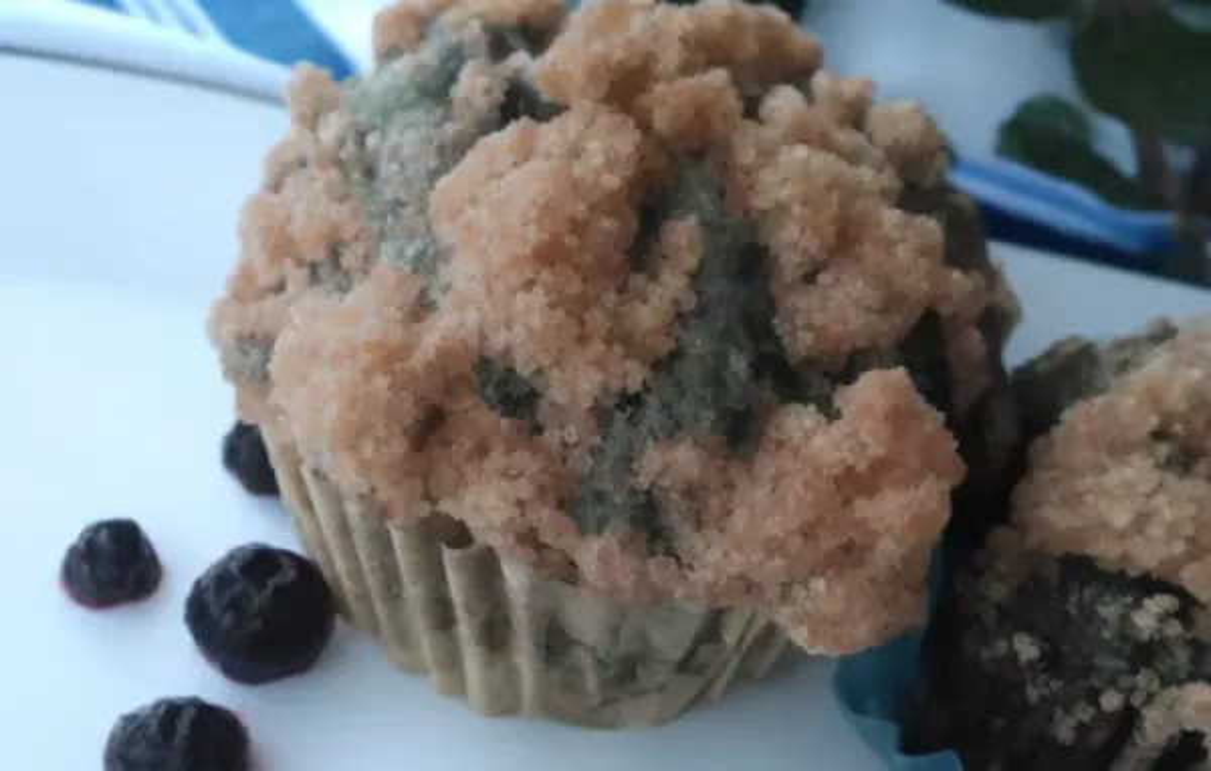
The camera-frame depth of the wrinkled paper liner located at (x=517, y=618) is twenty-one centimetres.
